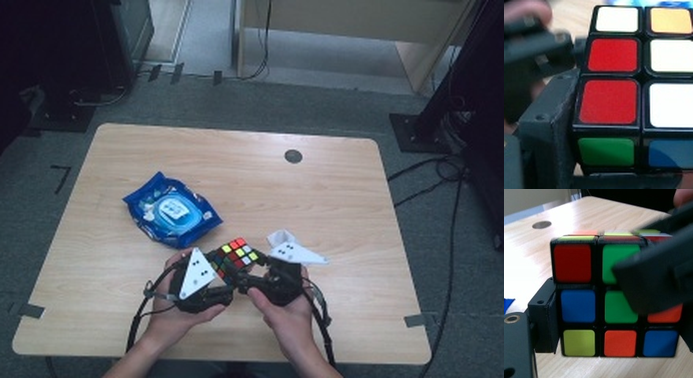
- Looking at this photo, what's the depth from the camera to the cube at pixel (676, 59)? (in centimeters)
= 7.9
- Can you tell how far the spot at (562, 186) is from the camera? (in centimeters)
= 6.9
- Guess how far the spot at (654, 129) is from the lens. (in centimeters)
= 6.6
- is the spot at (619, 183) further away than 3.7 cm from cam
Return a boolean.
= true
